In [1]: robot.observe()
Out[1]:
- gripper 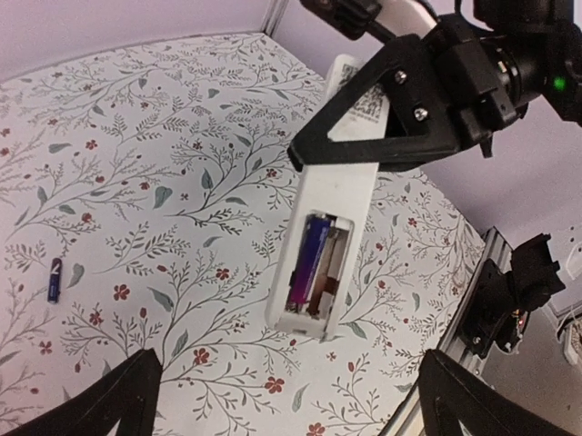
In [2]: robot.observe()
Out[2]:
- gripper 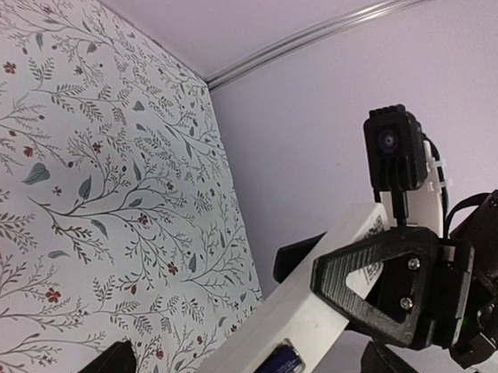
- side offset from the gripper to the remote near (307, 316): Right by 2.4cm
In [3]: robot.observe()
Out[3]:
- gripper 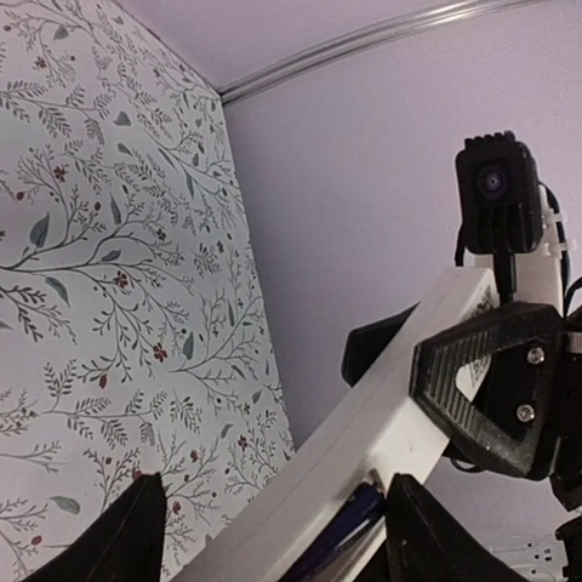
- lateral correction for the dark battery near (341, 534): Right by 1.5cm
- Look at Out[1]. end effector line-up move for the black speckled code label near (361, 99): Right by 3.6cm, up by 7.7cm
